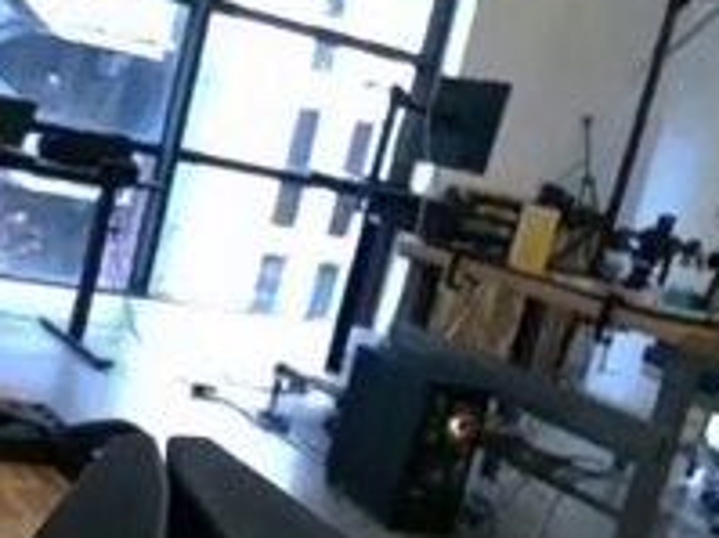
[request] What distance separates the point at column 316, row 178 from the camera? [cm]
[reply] About 512.8 cm
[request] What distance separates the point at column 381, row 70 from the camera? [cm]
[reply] About 532.0 cm
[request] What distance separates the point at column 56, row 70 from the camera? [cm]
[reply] About 464.5 cm
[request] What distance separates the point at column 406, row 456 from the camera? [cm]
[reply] About 350.0 cm
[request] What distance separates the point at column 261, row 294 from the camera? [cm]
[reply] About 525.4 cm
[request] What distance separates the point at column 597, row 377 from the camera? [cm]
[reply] About 386.9 cm
